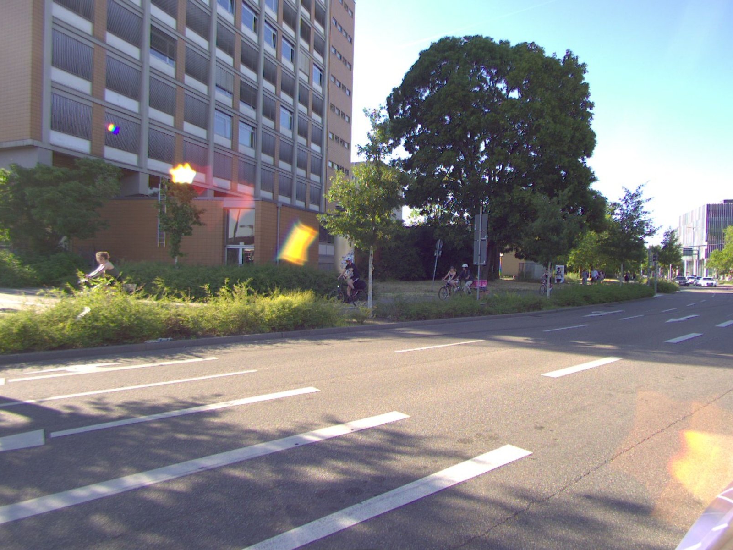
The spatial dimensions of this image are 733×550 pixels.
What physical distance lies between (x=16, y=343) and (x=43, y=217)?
59.0 ft

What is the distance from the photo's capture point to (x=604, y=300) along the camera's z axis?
2435cm

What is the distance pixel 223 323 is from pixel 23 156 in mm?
24153

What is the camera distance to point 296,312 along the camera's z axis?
1146cm

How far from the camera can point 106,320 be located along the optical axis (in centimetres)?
882

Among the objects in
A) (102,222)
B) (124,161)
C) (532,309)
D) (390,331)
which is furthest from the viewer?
(124,161)

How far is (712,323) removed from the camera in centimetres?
1462

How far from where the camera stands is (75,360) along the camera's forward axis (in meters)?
7.63

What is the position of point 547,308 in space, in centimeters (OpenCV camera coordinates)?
(766, 138, 1929)

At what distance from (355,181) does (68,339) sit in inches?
330

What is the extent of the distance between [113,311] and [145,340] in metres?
0.82

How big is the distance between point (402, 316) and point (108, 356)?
8245 millimetres

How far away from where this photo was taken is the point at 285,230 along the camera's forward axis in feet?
91.4

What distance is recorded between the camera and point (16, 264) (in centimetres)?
2194

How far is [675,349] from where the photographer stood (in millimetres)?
9382

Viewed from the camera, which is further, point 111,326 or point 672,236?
point 672,236

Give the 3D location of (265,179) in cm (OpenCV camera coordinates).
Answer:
(-1032, -932, 4627)

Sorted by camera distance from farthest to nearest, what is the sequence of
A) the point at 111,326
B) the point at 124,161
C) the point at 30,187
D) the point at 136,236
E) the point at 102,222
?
the point at 124,161
the point at 136,236
the point at 102,222
the point at 30,187
the point at 111,326

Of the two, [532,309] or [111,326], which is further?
[532,309]

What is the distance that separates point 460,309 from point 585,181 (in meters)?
20.4

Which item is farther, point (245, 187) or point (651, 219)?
point (245, 187)

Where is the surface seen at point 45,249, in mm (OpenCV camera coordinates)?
(-17499, -1336, 24782)

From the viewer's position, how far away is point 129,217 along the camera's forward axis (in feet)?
92.6
